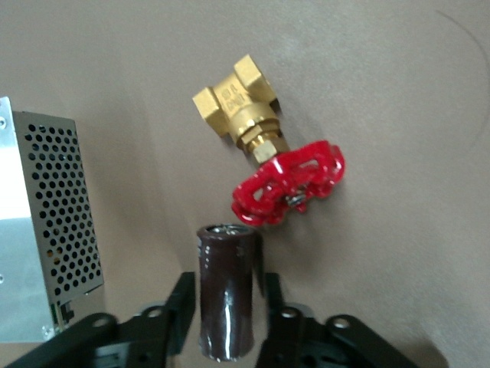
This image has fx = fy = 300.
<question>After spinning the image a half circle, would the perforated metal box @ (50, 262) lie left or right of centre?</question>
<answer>right</answer>
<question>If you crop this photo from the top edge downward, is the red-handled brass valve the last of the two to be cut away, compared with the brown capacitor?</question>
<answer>no</answer>
